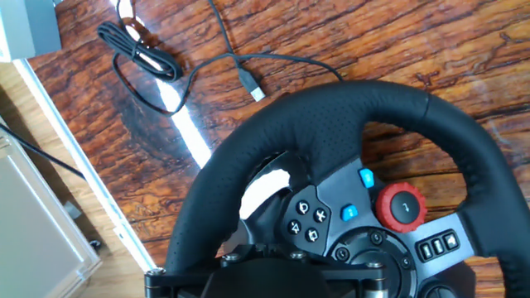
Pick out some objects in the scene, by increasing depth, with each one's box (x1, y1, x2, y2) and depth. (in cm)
1. black racing steering wheel: [166, 81, 530, 297]; 25.1 cm
2. black USB cable: [98, 0, 344, 117]; 42.0 cm
3. gray box: [0, 0, 61, 62]; 42.7 cm
4. white cabinet: [0, 131, 101, 298]; 184.0 cm

